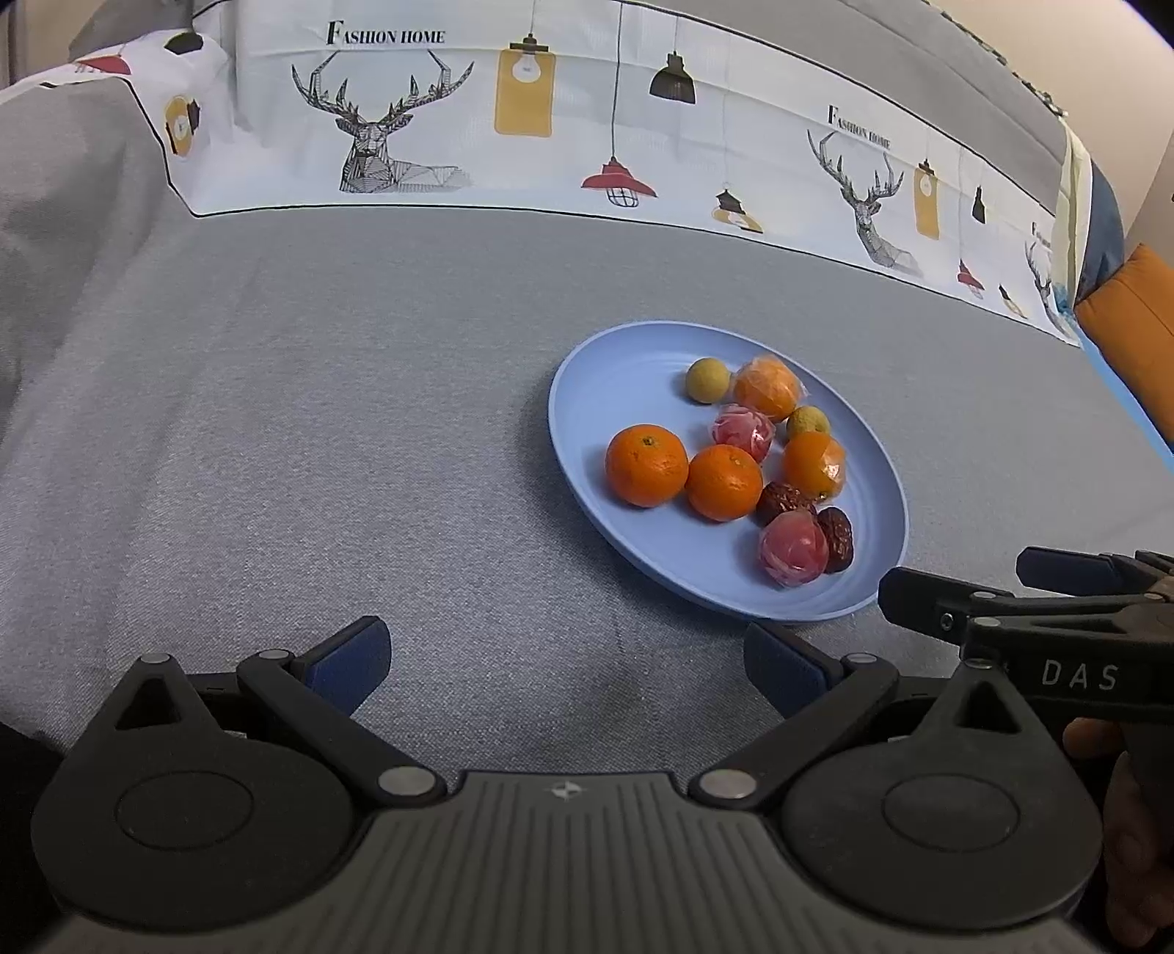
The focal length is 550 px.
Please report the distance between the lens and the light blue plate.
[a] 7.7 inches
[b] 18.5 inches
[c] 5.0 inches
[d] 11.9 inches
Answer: d
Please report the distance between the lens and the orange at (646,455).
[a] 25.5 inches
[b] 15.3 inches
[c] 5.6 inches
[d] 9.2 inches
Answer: d
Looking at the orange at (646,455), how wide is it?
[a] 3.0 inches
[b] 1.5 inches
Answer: b
